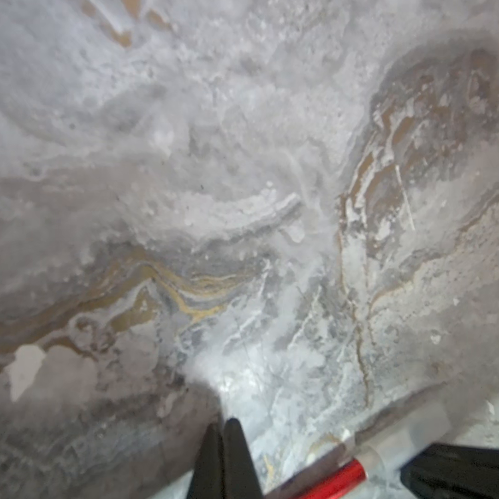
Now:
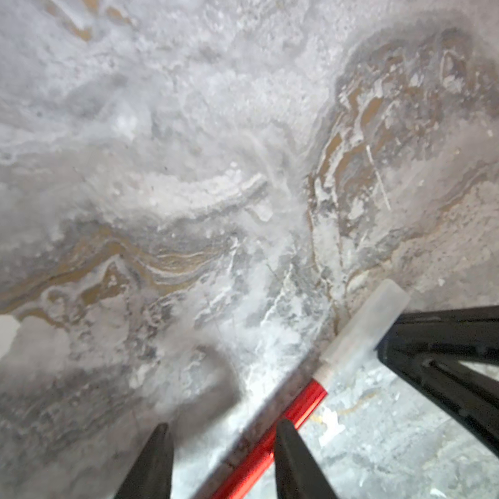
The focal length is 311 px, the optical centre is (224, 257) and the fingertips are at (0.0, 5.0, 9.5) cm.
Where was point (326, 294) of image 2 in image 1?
[351, 315]
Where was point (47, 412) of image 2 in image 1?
[71, 446]
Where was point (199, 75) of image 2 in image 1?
[239, 88]
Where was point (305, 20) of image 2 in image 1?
[345, 34]
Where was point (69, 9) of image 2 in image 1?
[107, 11]
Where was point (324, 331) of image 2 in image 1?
[348, 353]
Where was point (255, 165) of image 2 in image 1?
[290, 185]
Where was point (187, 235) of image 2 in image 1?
[220, 257]
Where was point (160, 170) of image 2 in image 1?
[196, 189]
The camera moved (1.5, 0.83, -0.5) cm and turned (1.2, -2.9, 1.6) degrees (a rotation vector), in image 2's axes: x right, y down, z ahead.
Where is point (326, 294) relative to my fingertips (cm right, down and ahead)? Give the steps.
Same point in image 1: (351, 315)
Lens distortion: small
With the camera's turn undone = (351, 315) rotated by (-1.2, 2.9, -1.6) degrees = (372, 319)
Parallax in x = 372 − 326 = 46 px
Pixels from centre = 372 − 224 = 148 px
Depth = (focal length × move right − pixels from centre × move ahead) / parallax = (311 × 1.5 − 148 × (-0.5)) / 46 = (466.5 − (-74)) / 46 = 540.5 / 46 = 11.8 cm
Right of the camera = (x − centre x) × depth / focal length = (326 − 224) × 11.8 / 311 = 3.9 cm
Down from the camera = (y − centre y) × depth / focal length = (294 − 257) × 11.8 / 311 = 1.4 cm
Offset = (right, down, depth) − fingertips = (3.9, 1.4, 11.8) − (0.0, 5.0, 9.5) = (3.9, -3.6, 2.3) cm
Between the fingers? no
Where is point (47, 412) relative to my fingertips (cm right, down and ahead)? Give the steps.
Same point in image 1: (71, 446)
Lens distortion: small
With the camera's turn undone = (71, 446) rotated by (-1.2, 2.9, -1.6) degrees = (94, 455)
Parallax in x = 94 − 47 = 47 px
Pixels from centre = 94 − 224 = -130 px
Depth = (focal length × move right − pixels from centre × move ahead) / parallax = (311 × 1.5 − (-130) × (-0.5)) / 47 = (466.5 − 65) / 47 = 401.5 / 47 = 8.5 cm
Right of the camera ≈ -4.9 cm
Down from the camera ≈ 4.0 cm
Offset = (right, down, depth) − fingertips = (-4.9, 4.0, 8.5) − (0.0, 5.0, 9.5) = (-4.9, -1.0, -1.0) cm
Between the fingers? maybe
